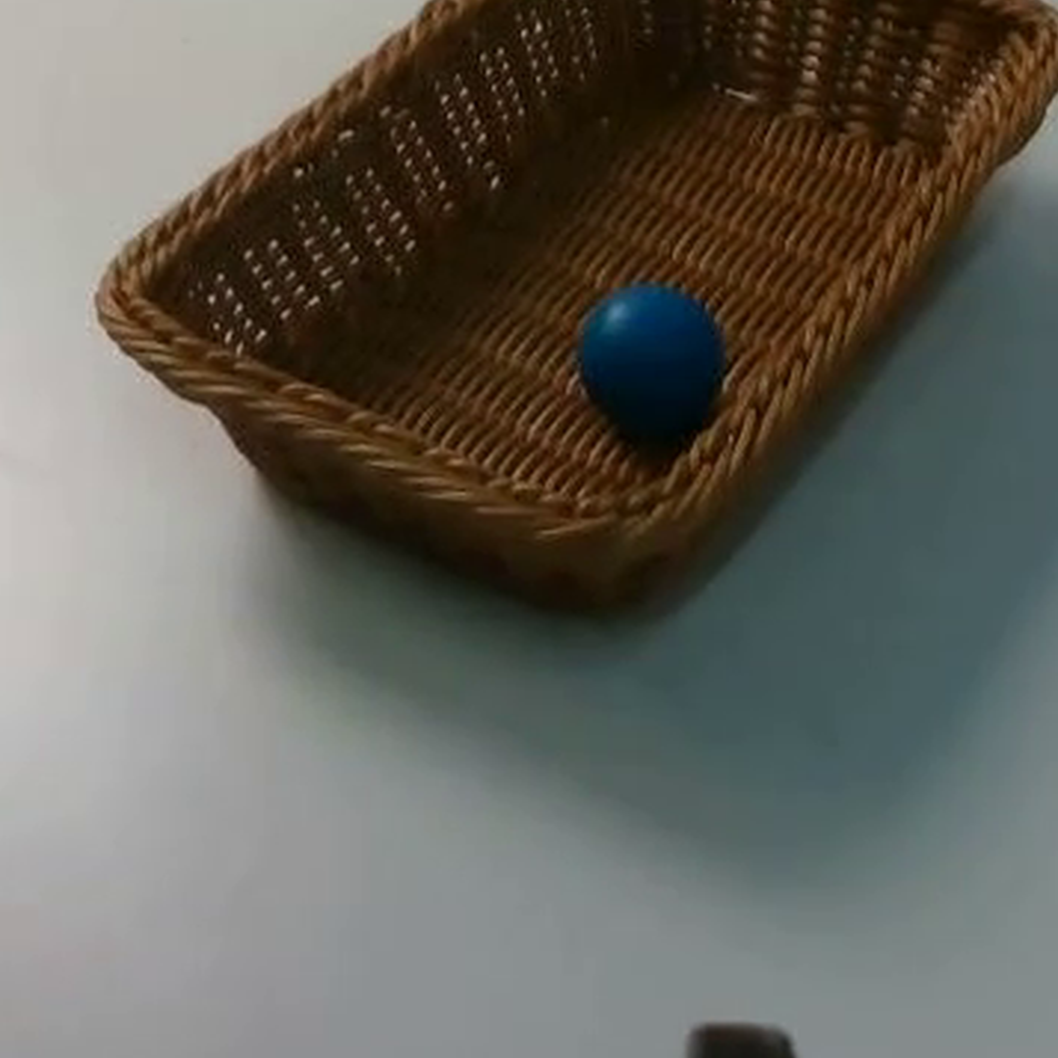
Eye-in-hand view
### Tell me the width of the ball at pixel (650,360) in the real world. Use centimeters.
4.4 cm

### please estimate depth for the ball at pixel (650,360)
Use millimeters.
535 mm

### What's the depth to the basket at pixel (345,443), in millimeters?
482 mm

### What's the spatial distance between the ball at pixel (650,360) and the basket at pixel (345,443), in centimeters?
10.2 cm

